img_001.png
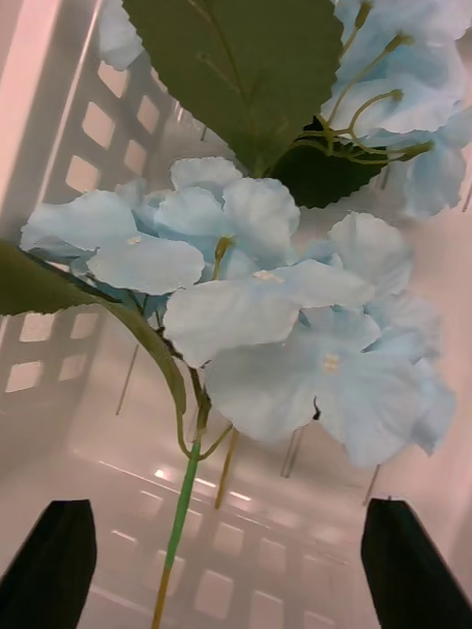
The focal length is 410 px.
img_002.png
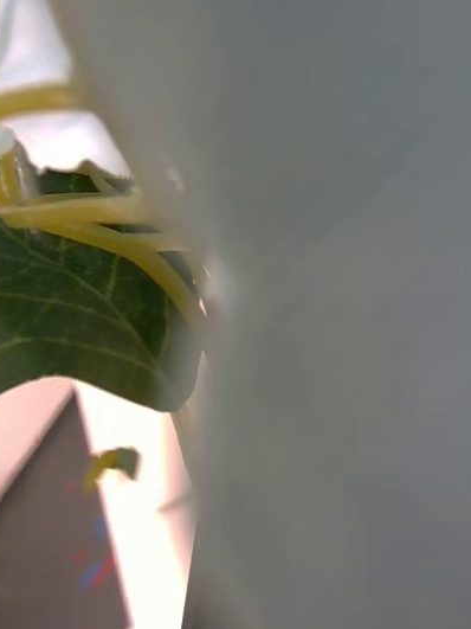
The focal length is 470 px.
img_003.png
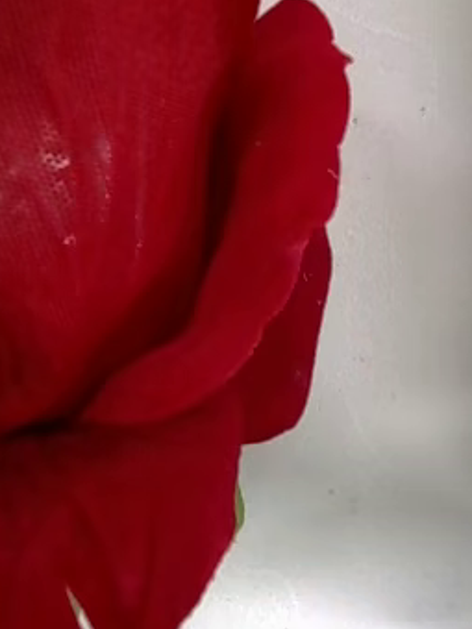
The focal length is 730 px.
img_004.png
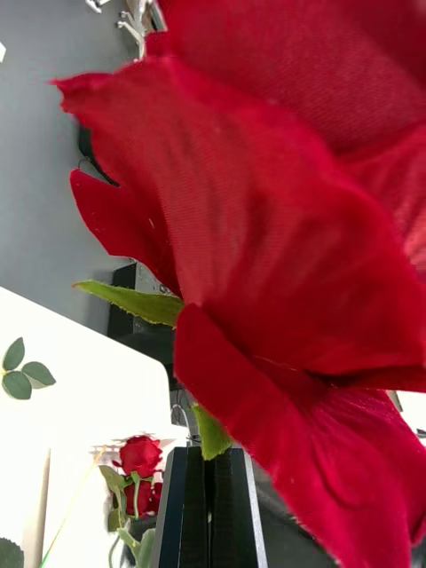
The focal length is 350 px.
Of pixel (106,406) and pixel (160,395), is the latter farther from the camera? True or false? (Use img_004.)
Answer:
true
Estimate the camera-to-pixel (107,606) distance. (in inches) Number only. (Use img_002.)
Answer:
71.2
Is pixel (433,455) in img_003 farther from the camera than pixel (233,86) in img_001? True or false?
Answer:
false
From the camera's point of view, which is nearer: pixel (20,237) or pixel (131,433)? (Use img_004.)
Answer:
pixel (131,433)
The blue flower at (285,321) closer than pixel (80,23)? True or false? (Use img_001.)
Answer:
true
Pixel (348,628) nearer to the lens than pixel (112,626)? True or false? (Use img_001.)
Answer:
false
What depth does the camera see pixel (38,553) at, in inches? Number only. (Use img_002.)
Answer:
93.3
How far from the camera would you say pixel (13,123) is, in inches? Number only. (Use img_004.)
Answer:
71.3
